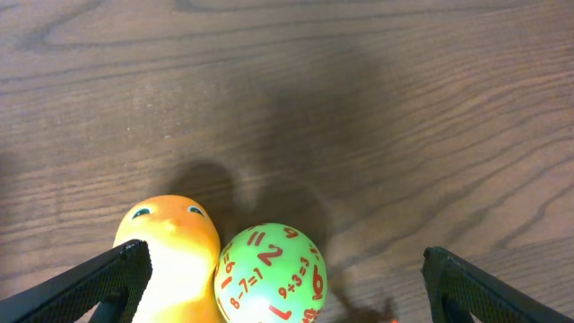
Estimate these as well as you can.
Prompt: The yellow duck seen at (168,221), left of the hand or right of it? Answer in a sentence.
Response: With the gripper as reference, the yellow duck seen at (168,221) sits to the left.

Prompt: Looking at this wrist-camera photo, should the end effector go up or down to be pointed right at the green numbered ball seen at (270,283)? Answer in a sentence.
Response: As shown by the wrist cam, the gripper reaches the green numbered ball seen at (270,283) in aim by moving down.

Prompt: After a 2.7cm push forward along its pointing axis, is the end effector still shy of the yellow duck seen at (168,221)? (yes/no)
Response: yes

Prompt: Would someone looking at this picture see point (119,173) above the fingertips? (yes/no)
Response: Yes.

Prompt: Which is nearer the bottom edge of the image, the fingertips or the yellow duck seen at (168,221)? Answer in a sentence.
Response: The fingertips are closer to the bottom edge than the yellow duck seen at (168,221).

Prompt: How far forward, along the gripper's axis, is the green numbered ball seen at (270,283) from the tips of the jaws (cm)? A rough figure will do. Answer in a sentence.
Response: Moving straight along its axis, the tool tip reaches the level of the green numbered ball seen at (270,283) after 3cm.

